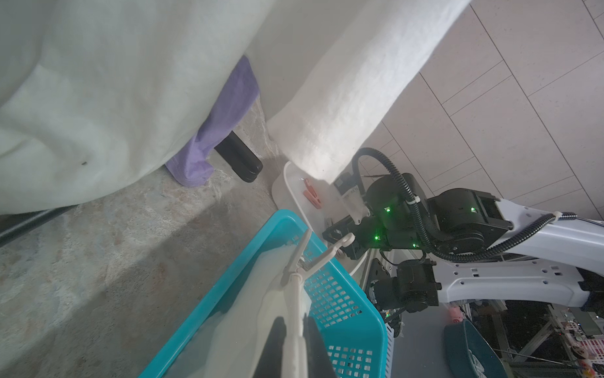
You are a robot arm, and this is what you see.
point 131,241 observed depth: 26cm
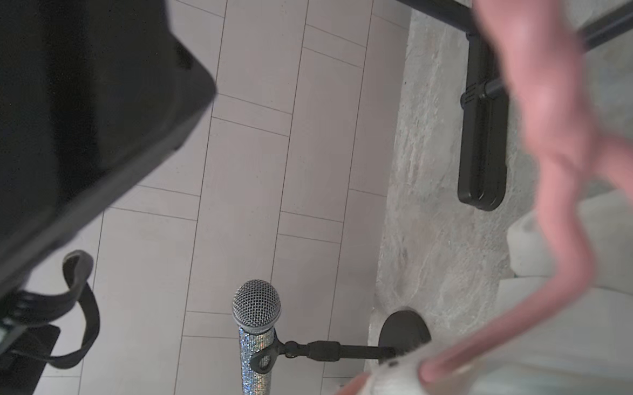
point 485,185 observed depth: 39cm
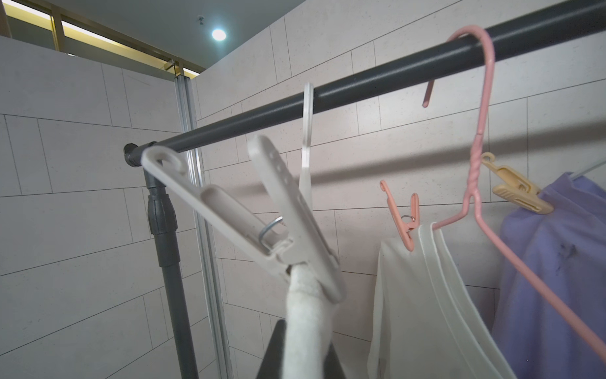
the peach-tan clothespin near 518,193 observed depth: 22cm
